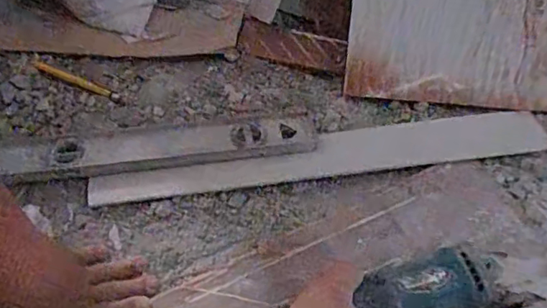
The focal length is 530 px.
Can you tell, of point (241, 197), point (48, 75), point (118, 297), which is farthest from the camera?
point (48, 75)

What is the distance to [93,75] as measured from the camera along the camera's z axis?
0.728 m

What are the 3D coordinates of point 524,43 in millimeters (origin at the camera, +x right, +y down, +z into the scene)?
(359, -158, 778)

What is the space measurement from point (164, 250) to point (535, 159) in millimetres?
497

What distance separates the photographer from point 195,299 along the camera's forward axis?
55.5 cm

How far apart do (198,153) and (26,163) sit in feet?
0.671

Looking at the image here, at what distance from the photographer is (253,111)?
28.27 inches

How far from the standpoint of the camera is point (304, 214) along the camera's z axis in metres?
0.637

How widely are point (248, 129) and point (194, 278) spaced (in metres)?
0.208

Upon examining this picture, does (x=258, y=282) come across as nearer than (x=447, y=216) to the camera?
Yes

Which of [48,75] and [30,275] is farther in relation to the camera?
[48,75]

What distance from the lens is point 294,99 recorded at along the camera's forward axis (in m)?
0.750

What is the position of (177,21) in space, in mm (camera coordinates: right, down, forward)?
(-147, -203, 798)

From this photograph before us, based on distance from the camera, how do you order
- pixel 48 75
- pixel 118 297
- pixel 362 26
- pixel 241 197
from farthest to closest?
pixel 362 26, pixel 48 75, pixel 241 197, pixel 118 297

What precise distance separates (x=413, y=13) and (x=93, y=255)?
1.843ft

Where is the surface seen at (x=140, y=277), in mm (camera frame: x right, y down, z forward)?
(-144, 133, 566)

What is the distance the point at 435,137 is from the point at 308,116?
6.75 inches

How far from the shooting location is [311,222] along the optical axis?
630 mm

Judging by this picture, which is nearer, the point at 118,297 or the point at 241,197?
the point at 118,297

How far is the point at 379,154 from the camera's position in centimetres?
69.3

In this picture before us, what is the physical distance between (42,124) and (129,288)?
255 millimetres

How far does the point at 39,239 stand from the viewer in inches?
22.57

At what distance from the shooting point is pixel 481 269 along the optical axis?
1.665 feet
